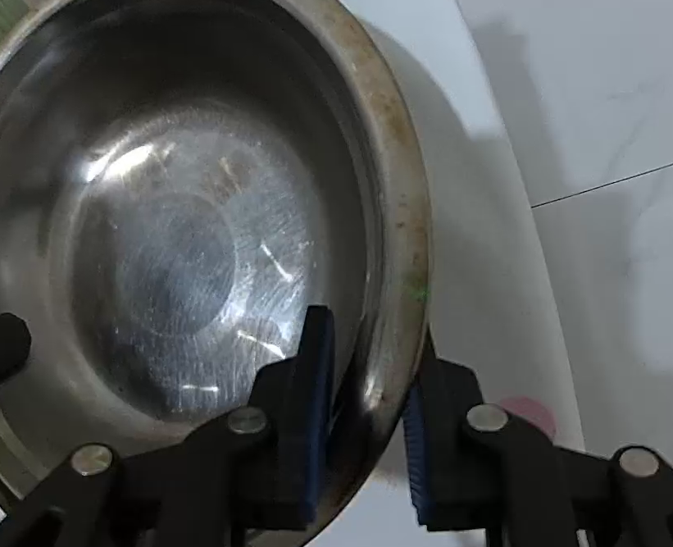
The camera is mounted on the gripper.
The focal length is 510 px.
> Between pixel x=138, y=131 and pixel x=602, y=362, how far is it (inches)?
~33.1 in
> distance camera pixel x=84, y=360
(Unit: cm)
~16.8 cm
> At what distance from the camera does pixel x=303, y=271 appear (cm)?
~14.9 cm
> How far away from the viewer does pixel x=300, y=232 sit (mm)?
~149 mm
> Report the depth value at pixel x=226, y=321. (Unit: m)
~0.157 m
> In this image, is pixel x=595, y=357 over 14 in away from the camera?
yep
